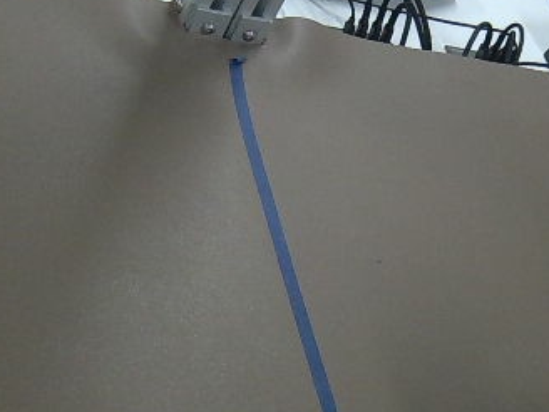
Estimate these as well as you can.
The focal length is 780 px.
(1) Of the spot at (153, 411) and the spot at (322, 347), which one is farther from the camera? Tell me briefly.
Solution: It would be the spot at (322, 347).
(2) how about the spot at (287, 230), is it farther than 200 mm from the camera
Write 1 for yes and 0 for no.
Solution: 1
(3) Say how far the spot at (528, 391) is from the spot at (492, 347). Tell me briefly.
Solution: About 38 mm apart.
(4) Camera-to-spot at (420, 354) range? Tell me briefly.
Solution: Close to 502 mm.
